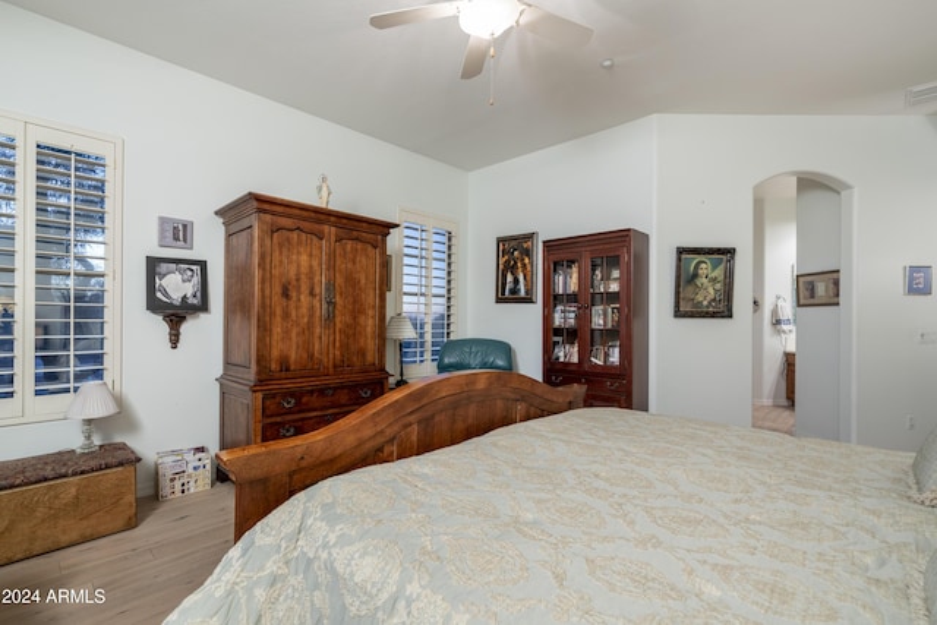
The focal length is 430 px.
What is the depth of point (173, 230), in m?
2.959
